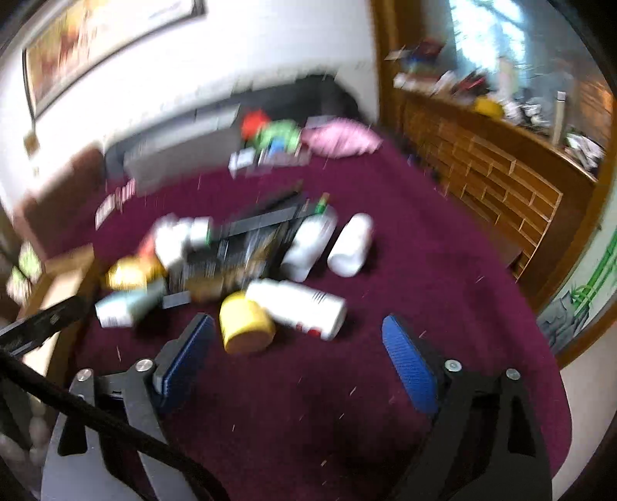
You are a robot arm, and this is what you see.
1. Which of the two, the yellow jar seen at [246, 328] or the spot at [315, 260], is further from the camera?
the spot at [315, 260]
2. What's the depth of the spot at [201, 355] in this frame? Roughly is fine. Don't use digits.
eighty-six millimetres
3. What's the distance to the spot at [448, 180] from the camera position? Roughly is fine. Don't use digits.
eight hundred forty millimetres
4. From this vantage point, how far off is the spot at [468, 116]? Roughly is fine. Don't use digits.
five hundred ninety-three millimetres
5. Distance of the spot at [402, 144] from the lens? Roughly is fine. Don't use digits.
one thousand four millimetres
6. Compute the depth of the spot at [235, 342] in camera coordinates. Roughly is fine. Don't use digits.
one hundred sixty-seven millimetres
